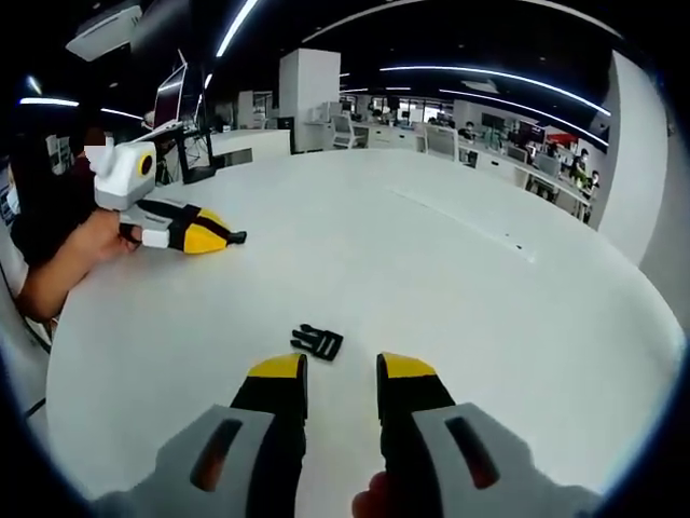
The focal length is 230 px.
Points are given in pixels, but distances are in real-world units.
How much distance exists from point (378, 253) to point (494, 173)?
6.766ft

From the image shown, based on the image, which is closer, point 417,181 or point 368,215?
point 368,215

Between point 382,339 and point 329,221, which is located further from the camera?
point 329,221

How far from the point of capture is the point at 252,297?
0.18m

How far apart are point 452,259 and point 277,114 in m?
5.62

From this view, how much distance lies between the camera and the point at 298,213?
12.28 inches

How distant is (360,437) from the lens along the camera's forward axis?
0.312 ft

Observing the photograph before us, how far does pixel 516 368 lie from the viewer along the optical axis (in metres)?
0.12

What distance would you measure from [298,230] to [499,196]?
49.7 centimetres

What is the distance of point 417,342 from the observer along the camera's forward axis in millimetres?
149

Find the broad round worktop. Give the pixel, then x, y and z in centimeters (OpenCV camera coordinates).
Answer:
[453, 270], at (11.2, 1.3, 21.7)

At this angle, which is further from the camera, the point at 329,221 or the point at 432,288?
the point at 329,221

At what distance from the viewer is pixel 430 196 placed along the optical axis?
39.5 cm

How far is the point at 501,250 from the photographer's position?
0.25 metres

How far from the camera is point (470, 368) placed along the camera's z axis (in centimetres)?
12.7

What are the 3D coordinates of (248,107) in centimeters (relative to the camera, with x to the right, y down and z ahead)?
(-232.4, -365.8, 429.5)

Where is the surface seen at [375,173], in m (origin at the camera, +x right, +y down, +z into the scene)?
(0.074, -0.200, 0.508)

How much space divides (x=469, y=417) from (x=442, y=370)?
0.08 metres
